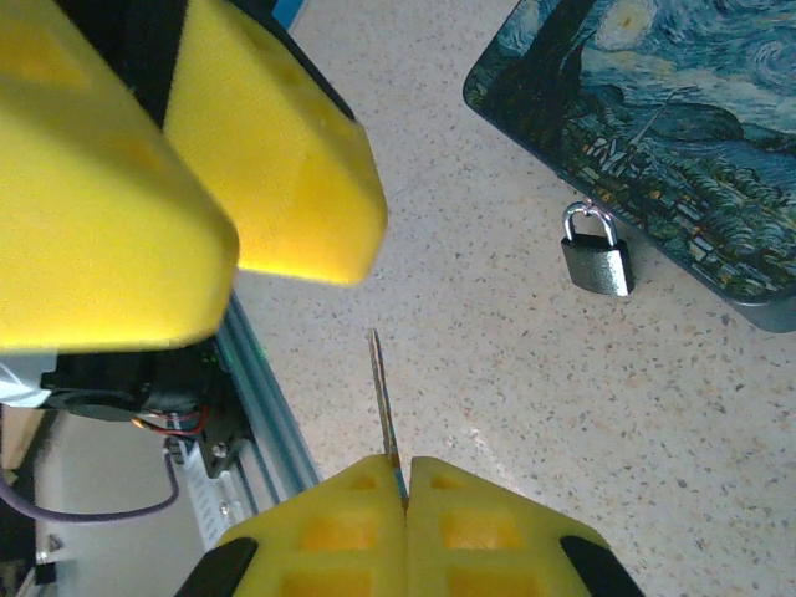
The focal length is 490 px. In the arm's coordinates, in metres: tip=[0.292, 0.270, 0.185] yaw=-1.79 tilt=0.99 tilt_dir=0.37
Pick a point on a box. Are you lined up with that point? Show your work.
Box: pixel (672, 112)
Spot straight below the gripper: (657, 467)
Offset right in the image ≈ 0.044 m
Offset up in the image ≈ 0.121 m
Image right, in the arm's axes = (cos(yaw), sin(yaw)) = (cos(-1.79), sin(-1.79)) = (-0.217, -0.976)
Image up, in the arm's axes = (-sin(yaw), cos(yaw)) = (0.976, -0.217)
Move = offset right × image right + offset up × image up = 0.044 × (-0.217, -0.976) + 0.121 × (0.976, -0.217) = (0.109, -0.069) m
Target = tip + move = (0.292, 0.270) + (0.109, -0.069) = (0.401, 0.201) m
Distance to move = √(0.109² + (-0.069)²) = 0.129 m
Lined up (within 0.02 m)? 0.129 ≥ 0.02, so no
